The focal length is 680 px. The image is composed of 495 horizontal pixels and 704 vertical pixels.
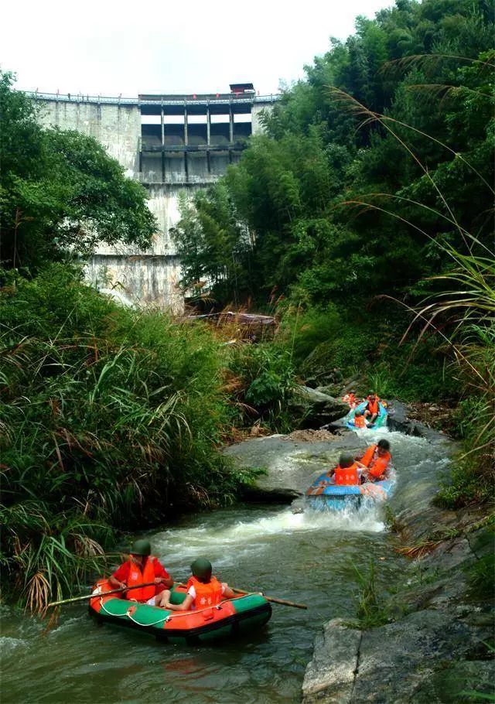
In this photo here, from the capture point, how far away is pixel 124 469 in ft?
25.3

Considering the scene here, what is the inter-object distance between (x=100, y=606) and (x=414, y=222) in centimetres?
1315

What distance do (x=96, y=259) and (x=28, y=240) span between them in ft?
74.0

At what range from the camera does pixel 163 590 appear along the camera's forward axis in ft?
19.5

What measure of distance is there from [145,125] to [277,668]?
49510 mm

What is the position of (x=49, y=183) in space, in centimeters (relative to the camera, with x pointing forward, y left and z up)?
(1438, 417, 354)

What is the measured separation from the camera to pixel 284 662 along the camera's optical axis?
493 centimetres

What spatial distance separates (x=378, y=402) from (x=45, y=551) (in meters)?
9.28

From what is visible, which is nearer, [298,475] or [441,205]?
[298,475]

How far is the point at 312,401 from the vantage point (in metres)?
13.8

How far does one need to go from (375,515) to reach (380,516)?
0.23ft

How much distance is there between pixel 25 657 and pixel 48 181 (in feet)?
37.4

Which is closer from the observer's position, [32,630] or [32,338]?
[32,630]

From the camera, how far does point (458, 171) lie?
46.5 feet

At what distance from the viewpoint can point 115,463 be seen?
756 cm

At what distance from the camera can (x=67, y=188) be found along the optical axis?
1477cm

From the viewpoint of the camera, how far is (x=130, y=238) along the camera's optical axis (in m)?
20.8

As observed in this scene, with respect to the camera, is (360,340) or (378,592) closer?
(378,592)

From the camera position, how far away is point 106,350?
838cm

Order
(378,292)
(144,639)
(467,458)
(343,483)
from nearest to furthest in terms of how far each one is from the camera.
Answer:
(144,639) → (467,458) → (343,483) → (378,292)

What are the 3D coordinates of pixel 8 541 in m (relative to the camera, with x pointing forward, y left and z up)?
(6.22, 2.17, -1.73)

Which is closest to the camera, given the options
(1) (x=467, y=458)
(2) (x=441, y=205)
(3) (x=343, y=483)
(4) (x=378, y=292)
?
(1) (x=467, y=458)

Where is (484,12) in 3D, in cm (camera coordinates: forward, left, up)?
(2434, -845, 1209)
